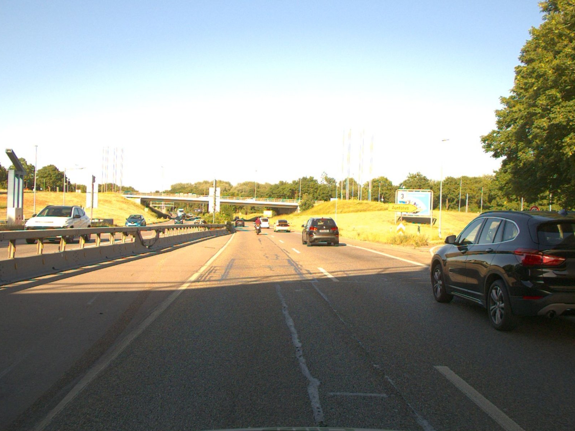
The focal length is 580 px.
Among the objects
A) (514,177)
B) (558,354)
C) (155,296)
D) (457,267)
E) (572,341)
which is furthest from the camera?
(514,177)

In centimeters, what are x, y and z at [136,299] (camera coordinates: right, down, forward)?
(-273, 144, 1044)

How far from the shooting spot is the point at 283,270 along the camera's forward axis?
16.6 meters

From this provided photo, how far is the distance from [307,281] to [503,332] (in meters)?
6.54

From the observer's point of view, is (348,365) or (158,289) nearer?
(348,365)

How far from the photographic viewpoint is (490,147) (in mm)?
45653

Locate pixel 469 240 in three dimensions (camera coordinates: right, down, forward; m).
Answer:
(2.83, 0.37, 9.07)

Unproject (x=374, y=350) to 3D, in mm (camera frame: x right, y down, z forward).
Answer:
(1014, 1503, 6796)

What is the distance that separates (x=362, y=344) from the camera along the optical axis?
7057 millimetres

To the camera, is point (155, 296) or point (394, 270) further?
point (394, 270)

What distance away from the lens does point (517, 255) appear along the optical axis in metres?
7.53

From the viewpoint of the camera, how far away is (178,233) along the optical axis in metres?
31.0

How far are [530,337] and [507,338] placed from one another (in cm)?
36

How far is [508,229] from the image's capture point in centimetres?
826

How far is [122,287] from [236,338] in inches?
202

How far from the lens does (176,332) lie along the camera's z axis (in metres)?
7.65

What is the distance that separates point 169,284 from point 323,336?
606 cm

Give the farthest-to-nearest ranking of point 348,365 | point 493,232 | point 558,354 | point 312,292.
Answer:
1. point 312,292
2. point 493,232
3. point 558,354
4. point 348,365

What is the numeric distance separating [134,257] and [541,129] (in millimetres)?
16179

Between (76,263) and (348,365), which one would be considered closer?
(348,365)

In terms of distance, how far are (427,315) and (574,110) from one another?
16.5 metres

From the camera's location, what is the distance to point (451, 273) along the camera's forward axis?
33.2ft

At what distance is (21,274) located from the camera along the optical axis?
460 inches
